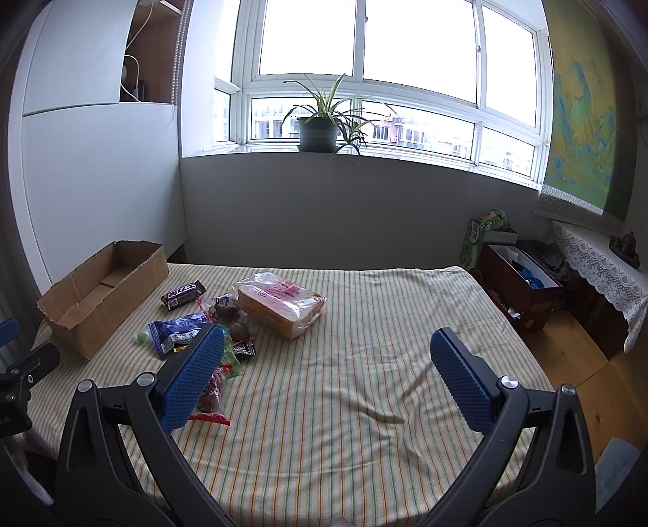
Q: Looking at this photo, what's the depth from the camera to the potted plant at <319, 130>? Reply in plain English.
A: The distance between the camera and the potted plant at <319, 130> comes out to 726 mm.
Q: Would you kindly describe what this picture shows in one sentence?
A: Two dark gripper arms with blue pads reach toward a striped cloth-covered surface holding an open cardboard box, a bag of bread and assorted packaged snacks, with a potted plant by a wide window behind.
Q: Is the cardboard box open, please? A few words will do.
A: Yes, it is open.
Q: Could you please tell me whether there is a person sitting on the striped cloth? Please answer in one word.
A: No
